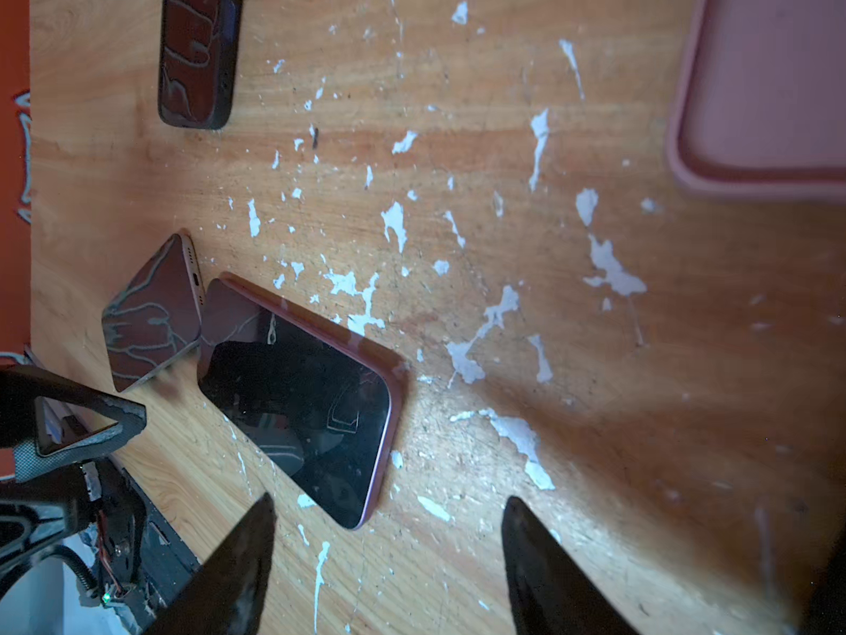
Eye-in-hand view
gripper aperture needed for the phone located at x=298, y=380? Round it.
Best guess: 3in.

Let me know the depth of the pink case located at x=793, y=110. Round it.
Close to 3in.

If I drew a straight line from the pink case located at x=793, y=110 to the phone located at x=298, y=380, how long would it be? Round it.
7in or so.

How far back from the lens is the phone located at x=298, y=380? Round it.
The camera is 7in from the phone located at x=298, y=380.

